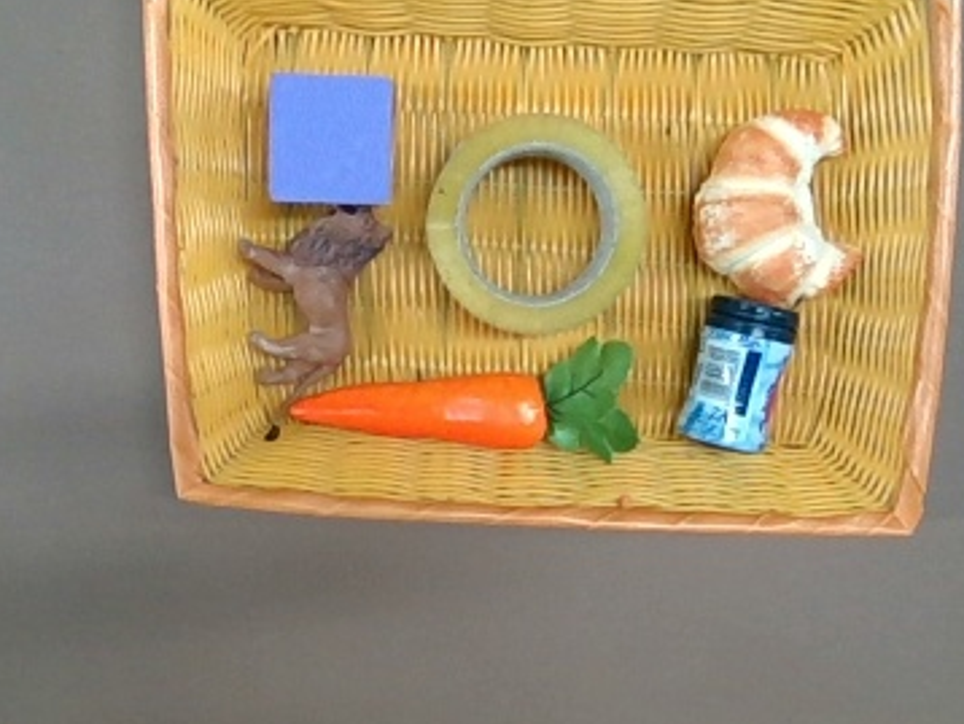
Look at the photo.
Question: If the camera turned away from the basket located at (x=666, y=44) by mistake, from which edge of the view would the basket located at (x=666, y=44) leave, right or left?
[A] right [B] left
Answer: [A]

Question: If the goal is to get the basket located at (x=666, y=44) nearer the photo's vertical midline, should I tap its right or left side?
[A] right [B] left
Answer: [A]

